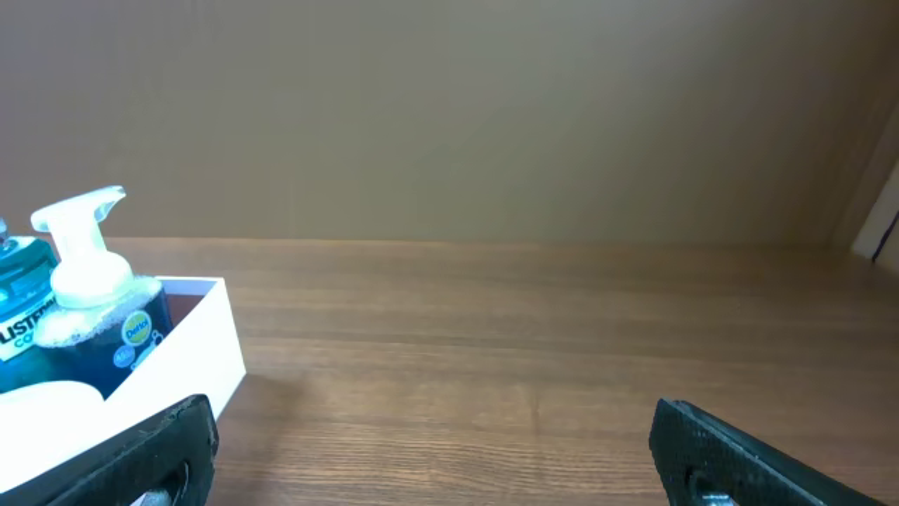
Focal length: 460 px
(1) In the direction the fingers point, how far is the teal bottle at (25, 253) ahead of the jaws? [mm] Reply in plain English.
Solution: The axial distance from the jaws to the teal bottle at (25, 253) is 199 mm.
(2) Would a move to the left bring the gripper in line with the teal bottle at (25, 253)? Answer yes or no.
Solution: yes
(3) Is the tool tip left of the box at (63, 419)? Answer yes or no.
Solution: no
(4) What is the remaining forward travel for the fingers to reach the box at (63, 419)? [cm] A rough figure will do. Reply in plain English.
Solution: Along where the gripper points, the separation between its tips and the box at (63, 419) is 10 cm.
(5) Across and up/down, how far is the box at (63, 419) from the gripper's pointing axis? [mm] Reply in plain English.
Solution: The alignment correction needed for the box at (63, 419) in the gripper's frame is 198 mm left and 105 mm down.
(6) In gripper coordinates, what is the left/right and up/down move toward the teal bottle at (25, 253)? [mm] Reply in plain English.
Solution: Aligning the claw with the teal bottle at (25, 253) in the gripper's own frame takes 281 mm left and 55 mm down.
